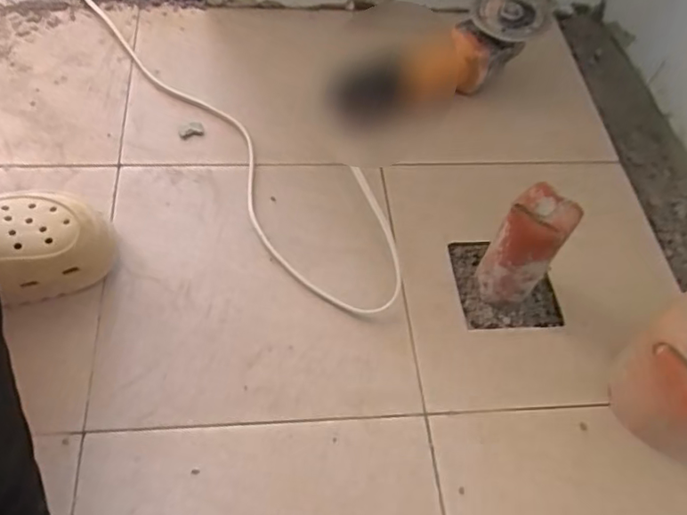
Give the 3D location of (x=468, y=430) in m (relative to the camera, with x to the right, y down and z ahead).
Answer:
(0.111, 0.156, 0.523)

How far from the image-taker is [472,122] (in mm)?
711

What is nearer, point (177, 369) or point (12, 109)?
point (177, 369)

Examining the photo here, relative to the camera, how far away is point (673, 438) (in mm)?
497

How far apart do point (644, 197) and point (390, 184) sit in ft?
1.05

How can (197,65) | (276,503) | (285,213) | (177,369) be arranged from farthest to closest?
(197,65) > (285,213) > (177,369) > (276,503)

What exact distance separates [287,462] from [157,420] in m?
0.12

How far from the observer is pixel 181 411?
19.66 inches

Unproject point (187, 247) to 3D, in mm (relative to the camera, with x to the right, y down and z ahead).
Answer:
(-163, -10, 591)

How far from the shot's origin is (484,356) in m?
0.56

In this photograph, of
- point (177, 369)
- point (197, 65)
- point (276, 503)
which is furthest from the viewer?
point (197, 65)

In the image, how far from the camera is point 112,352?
520 millimetres

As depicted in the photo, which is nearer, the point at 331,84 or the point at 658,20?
the point at 331,84

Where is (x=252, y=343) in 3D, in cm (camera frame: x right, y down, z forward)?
(-8.7, 8.2, 54.2)

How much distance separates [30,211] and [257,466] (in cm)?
31.5

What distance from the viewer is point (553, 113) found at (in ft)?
2.36

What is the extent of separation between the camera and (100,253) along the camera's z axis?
529mm

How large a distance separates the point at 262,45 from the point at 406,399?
0.52 m

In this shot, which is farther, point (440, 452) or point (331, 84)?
point (331, 84)

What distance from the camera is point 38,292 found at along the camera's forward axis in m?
0.52

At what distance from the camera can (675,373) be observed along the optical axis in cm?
45.9

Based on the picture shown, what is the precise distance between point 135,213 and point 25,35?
0.33 m

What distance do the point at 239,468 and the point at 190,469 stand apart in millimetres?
41
